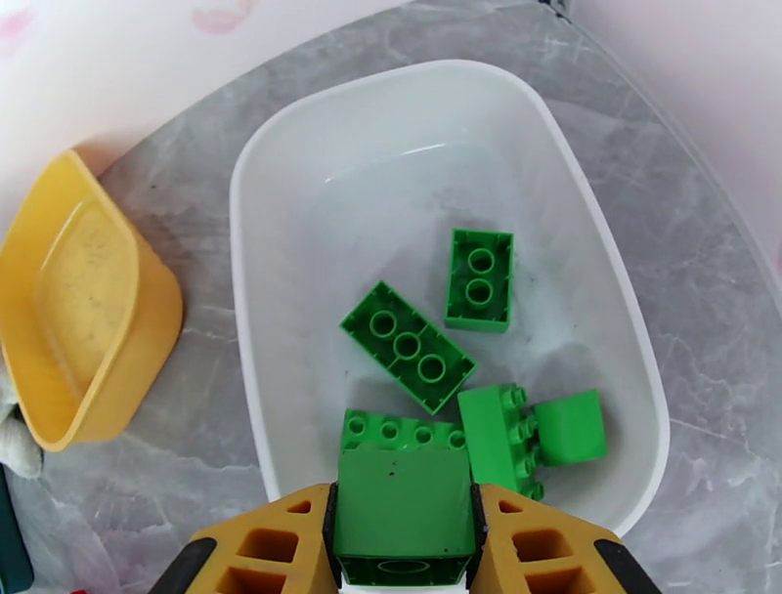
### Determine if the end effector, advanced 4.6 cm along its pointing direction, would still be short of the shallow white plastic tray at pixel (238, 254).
yep

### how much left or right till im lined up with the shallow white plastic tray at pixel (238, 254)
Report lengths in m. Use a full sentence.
Centering the tool tip on the shallow white plastic tray at pixel (238, 254) calls for a sideways translation of 0.076 m left.

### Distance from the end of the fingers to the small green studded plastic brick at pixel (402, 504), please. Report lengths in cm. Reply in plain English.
Straight-line range from the fingertips to the small green studded plastic brick at pixel (402, 504): 1.3 cm.

